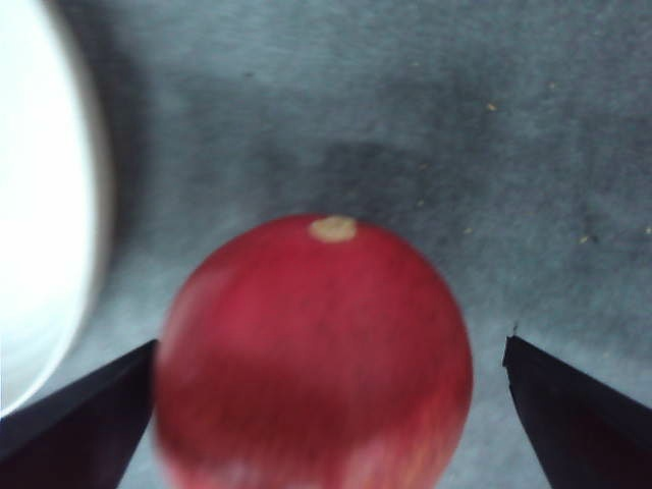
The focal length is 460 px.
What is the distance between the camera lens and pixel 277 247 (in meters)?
0.10

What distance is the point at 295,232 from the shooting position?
0.11 m

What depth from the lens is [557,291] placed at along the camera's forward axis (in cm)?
13.6

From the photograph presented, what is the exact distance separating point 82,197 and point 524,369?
15.5 cm

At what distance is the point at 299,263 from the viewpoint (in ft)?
0.32

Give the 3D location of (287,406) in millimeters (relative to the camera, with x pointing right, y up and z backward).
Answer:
(-8, -29, -82)

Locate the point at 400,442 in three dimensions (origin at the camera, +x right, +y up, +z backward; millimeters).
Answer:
(12, -37, -85)

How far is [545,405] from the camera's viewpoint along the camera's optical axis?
0.304ft

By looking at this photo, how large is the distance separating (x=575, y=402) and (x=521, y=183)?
0.07 metres

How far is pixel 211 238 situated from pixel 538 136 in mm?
109

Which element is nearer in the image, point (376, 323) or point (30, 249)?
point (376, 323)

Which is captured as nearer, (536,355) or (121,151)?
(536,355)

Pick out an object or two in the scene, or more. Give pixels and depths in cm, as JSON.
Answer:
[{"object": "pomegranate", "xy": [311, 357], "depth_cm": 8.5}, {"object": "white plate", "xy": [41, 225], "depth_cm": 17.7}]

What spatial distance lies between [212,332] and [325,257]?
28mm

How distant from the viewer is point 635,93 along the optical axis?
12.1cm

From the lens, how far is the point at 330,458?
0.262 ft

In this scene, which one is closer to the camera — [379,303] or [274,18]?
[379,303]

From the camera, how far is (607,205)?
0.13m
